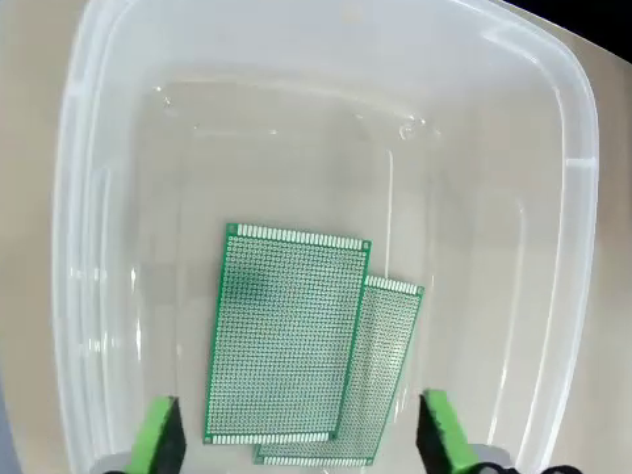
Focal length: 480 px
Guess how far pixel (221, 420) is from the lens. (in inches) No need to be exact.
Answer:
The depth is 9in.
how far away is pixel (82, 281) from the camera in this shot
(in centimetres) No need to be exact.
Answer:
I'd say 11cm.
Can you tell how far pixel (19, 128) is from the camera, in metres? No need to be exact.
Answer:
That's 0.18m.
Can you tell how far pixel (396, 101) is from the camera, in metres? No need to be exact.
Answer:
Roughly 0.25m from the viewpoint.
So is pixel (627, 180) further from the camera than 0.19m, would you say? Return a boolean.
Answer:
true
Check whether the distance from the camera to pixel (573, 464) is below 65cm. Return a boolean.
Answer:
true
